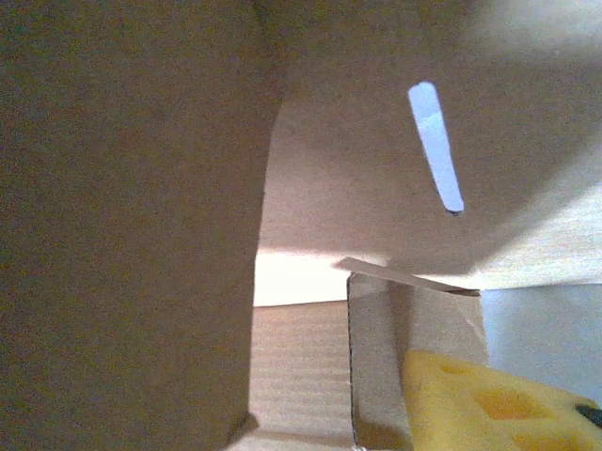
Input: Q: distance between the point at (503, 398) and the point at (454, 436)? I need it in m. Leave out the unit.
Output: 0.014
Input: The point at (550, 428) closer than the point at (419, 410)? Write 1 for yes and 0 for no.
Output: 1
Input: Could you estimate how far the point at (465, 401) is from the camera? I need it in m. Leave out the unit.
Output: 0.066
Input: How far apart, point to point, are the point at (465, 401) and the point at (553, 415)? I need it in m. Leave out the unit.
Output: 0.014
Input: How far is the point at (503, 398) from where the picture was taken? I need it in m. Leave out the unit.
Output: 0.071
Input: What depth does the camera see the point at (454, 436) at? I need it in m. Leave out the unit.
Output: 0.065
